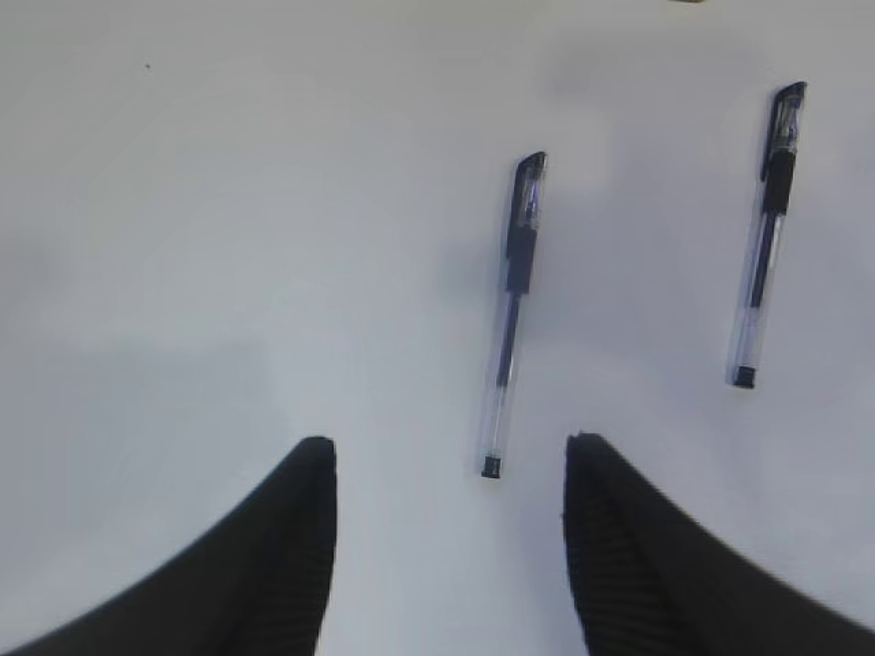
Q1. Is the tool tip left of the pen @ (779,160)? Reply YES or NO.
A1. YES

Q2. How far forward of the tool tip is the pen @ (779,160), along the tool axis?
A2. About 22.1 centimeters

